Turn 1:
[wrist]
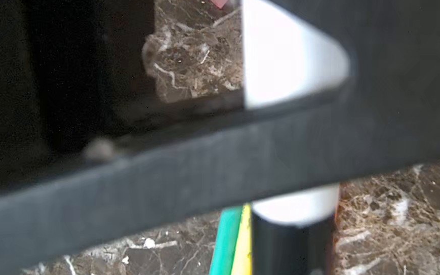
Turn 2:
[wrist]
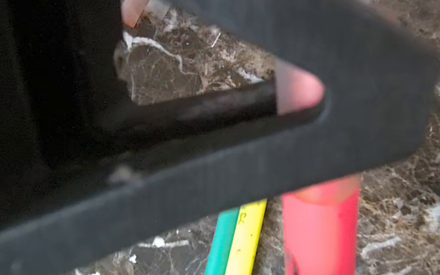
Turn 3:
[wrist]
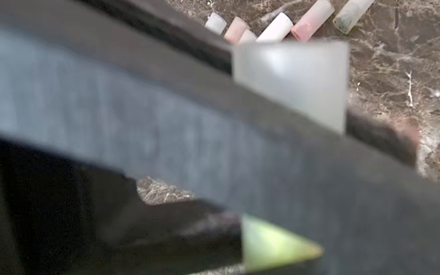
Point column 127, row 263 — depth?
The image puts point column 127, row 263 at a depth of 8.0 cm.
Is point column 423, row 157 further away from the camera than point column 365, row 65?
No.
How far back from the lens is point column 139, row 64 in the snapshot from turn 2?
Looking through the camera, point column 139, row 64 in the snapshot from turn 2 is about 30.0 cm away.
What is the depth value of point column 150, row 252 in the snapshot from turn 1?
Judging by eye, point column 150, row 252 in the snapshot from turn 1 is 27.1 cm from the camera.
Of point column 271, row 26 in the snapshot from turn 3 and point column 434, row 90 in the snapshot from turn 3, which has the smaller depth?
Comparing point column 271, row 26 in the snapshot from turn 3 and point column 434, row 90 in the snapshot from turn 3, the smaller distance from the camera belongs to point column 434, row 90 in the snapshot from turn 3.
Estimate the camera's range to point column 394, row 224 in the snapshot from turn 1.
The camera's distance to point column 394, row 224 in the snapshot from turn 1 comes out to 19.0 cm.
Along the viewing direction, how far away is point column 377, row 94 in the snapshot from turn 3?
Point column 377, row 94 in the snapshot from turn 3 has a depth from the camera of 22.9 cm.
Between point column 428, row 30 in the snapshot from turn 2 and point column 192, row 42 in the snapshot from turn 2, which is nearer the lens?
Between point column 192, row 42 in the snapshot from turn 2 and point column 428, row 30 in the snapshot from turn 2, the one more in the foreground is point column 428, row 30 in the snapshot from turn 2.
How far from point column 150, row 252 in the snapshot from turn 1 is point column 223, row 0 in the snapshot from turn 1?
In the real scene, point column 223, row 0 in the snapshot from turn 1 and point column 150, row 252 in the snapshot from turn 1 are separated by 20.0 cm, point to point.
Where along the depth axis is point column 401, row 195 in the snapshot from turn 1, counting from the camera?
Measured from the camera, point column 401, row 195 in the snapshot from turn 1 is 19.2 cm away.
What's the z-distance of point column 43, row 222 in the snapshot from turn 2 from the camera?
The range from the camera to point column 43, row 222 in the snapshot from turn 2 is 5.2 cm.
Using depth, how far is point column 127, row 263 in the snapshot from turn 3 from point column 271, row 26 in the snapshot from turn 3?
In the real scene, point column 127, row 263 in the snapshot from turn 3 and point column 271, row 26 in the snapshot from turn 3 are separated by 23.1 cm, point to point.
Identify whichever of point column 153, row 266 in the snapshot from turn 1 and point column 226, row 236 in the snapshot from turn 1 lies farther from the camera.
Checking point column 153, row 266 in the snapshot from turn 1 against point column 226, row 236 in the snapshot from turn 1, the farther from the camera turns out to be point column 153, row 266 in the snapshot from turn 1.
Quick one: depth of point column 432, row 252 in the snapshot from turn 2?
From the lens, point column 432, row 252 in the snapshot from turn 2 is about 17.1 cm away.
